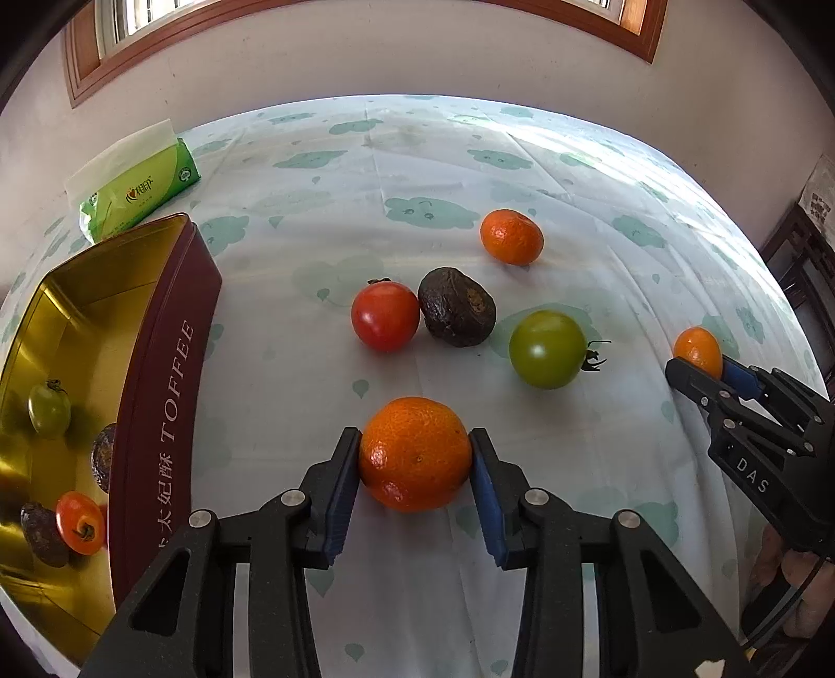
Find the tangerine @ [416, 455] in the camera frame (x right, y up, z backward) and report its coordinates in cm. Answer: (0.0, -3.1, -9.6)
